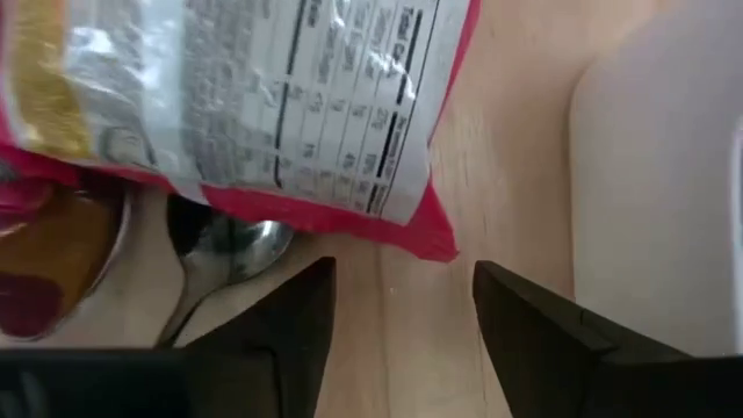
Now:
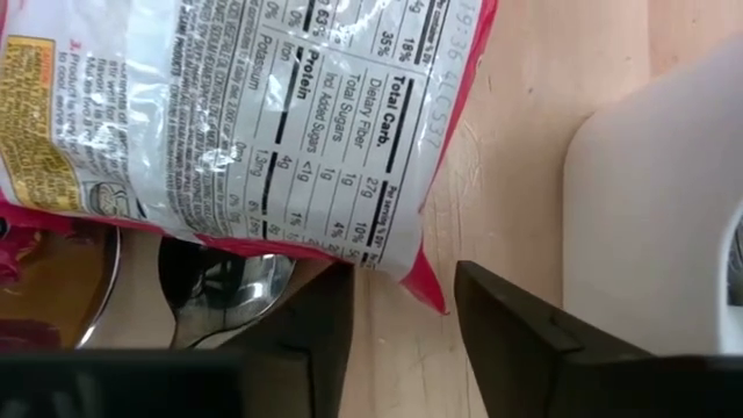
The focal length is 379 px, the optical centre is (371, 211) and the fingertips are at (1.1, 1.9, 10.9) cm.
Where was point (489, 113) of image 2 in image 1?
[492, 61]
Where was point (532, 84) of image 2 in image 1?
[535, 29]
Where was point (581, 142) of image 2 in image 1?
[584, 87]
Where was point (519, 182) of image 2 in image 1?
[526, 135]
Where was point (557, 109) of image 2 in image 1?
[560, 57]
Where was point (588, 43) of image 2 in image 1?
out of view
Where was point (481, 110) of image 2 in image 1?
[484, 58]
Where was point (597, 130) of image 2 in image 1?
[599, 74]
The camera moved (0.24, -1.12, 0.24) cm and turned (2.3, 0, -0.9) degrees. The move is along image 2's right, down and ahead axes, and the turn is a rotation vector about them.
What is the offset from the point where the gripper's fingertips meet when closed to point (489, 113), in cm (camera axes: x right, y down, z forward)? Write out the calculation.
Match in image 1: (492, 61)
Lens distortion: small
With the camera's turn undone = (492, 61) rotated by (-2.3, 0, 0.9) degrees = (492, 80)
Shift in y = 80 - 113 = -33 px
Pixels from centre = 80 - 211 = -131 px
Depth = (focal length * move down - pixels from centre * move ahead) / shift = (379 * (-1.12) - (-131) * 0.24) / (-33) = (-424.48 - (-31.44)) / (-33) = -393.04 / (-33) = 11.9 cm
Right of the camera = (x - centre x) * depth / focal length = (489 - 371) * 11.9 / 379 = 3.7 cm
Down from the camera = (y - centre y) * depth / focal length = (113 - 211) * 11.9 / 379 = -3.1 cm
From the fingertips = (right, down, depth) - fingertips = (3.7, -3.1, 11.9) - (1.1, 1.9, 10.9) = (2.6, -5.0, 1.0) cm
Between the fingers? no
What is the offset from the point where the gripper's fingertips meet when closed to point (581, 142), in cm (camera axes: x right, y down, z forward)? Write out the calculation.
Match in image 1: (584, 87)
Lens distortion: small
With the camera's turn undone = (584, 87) rotated by (-2.3, 0, 0.9) degrees = (583, 107)
Shift in y = 107 - 142 = -35 px
Pixels from centre = 107 - 211 = -104 px
Depth = (focal length * move down - pixels from centre * move ahead) / shift = (379 * (-1.12) - (-104) * 0.24) / (-35) = (-424.48 - (-24.96)) / (-35) = -399.52 / (-35) = 11.4 cm
Right of the camera = (x - centre x) * depth / focal length = (581 - 371) * 11.4 / 379 = 6.3 cm
Down from the camera = (y - centre y) * depth / focal length = (142 - 211) * 11.4 / 379 = -2.1 cm
From the fingertips = (right, down, depth) - fingertips = (6.3, -2.1, 11.4) - (1.1, 1.9, 10.9) = (5.2, -4.0, 0.5) cm
Between the fingers? no
